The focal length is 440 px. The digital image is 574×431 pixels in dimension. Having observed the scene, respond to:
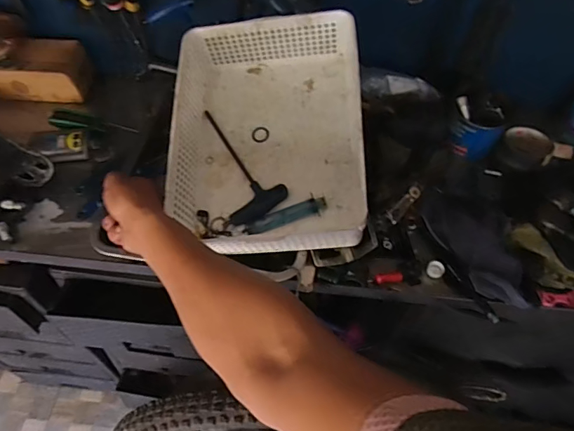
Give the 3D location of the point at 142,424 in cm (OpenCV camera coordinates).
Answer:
(-25.6, 37.1, 78.0)

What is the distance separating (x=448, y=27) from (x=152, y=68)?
0.504m

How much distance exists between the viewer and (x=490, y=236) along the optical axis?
2.075 ft

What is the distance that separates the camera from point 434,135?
2.506 feet

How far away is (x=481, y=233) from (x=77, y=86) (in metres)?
0.752

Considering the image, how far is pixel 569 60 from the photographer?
0.757m

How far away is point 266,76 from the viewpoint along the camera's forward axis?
688mm

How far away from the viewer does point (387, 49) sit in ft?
2.468

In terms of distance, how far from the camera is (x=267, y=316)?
34.0cm

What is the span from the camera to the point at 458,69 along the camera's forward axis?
781 millimetres

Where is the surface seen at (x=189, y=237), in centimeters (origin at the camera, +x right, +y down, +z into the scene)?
(-9.9, 2.2, 44.7)

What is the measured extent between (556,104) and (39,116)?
3.188 feet

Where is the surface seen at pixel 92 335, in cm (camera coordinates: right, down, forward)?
(-44.6, 27.6, 100.7)

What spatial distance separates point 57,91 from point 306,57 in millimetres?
486

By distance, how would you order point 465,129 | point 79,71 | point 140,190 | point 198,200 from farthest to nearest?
1. point 79,71
2. point 465,129
3. point 198,200
4. point 140,190

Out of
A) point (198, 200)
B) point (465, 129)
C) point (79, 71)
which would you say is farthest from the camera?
point (79, 71)

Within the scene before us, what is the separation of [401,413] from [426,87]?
690mm

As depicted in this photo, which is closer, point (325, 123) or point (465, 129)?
point (325, 123)

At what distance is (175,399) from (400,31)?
739 millimetres

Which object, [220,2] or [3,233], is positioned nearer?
[3,233]

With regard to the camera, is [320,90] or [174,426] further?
[174,426]

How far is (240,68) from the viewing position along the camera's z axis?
698 millimetres

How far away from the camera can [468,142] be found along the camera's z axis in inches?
29.98
